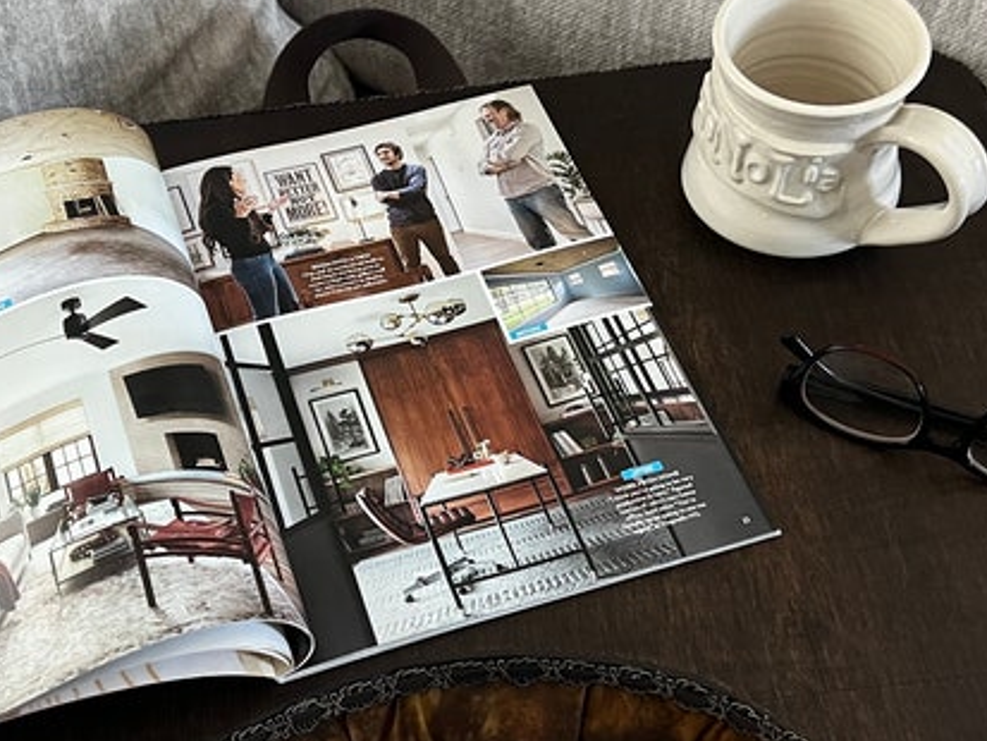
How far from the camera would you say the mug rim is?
The camera sees the mug rim at a depth of 79.4 cm.
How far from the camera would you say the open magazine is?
The camera sees the open magazine at a depth of 76.1 cm.
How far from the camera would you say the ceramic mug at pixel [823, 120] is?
The camera sees the ceramic mug at pixel [823, 120] at a depth of 78.6 cm.
